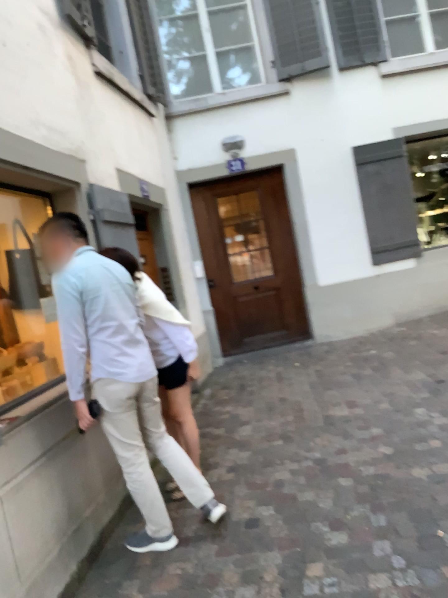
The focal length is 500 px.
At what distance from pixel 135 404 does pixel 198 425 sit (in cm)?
187

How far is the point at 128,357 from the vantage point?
239cm

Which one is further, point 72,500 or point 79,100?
point 79,100

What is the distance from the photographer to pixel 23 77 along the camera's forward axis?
2.71 m

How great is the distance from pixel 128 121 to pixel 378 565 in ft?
12.2

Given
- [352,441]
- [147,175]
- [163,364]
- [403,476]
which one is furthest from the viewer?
[147,175]

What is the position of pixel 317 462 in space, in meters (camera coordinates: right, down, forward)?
(0.57, 1.03, 3.04)

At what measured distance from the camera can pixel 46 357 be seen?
132 inches

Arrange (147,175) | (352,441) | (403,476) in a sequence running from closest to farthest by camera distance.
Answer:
(403,476) → (352,441) → (147,175)

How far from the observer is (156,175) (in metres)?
4.69

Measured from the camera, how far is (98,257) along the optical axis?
255 cm

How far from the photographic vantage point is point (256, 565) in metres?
2.23

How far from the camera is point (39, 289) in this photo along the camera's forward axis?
3.42m

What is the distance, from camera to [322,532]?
7.72ft

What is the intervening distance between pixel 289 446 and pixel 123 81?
3187mm

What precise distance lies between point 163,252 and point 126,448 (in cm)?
268

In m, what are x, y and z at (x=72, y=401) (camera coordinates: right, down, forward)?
(-0.73, 0.53, 2.43)

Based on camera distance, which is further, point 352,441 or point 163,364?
point 352,441

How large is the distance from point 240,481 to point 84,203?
2004 mm

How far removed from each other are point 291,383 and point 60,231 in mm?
2919

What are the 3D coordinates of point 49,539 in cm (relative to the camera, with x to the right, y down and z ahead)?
(-76, 108, 221)

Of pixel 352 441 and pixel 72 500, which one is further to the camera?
pixel 352 441

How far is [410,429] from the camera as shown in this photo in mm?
3186
